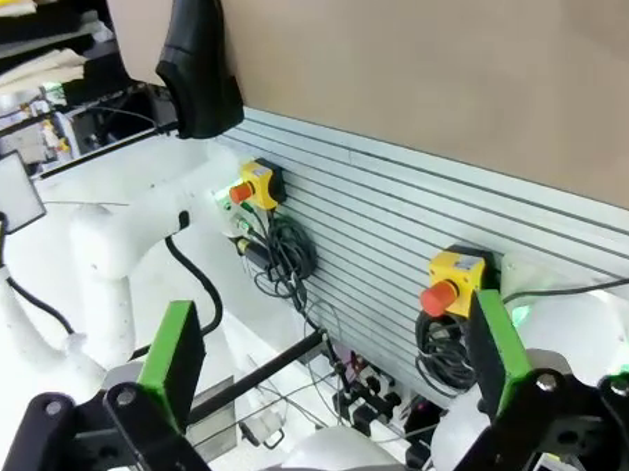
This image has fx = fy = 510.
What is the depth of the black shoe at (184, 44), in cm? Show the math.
Real size: about 8.8 cm
Endpoints: (162, 50), (223, 36)
Size in the image = sqrt((223 - 162)^2 + (50 - 36)^2) = 63 px
Distance from the camera = focal length * real size / size in the image = 510 * 8.8 / 63 = 71.2 cm
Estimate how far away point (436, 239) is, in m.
0.72
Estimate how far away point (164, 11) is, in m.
0.82
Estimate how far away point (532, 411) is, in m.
0.09
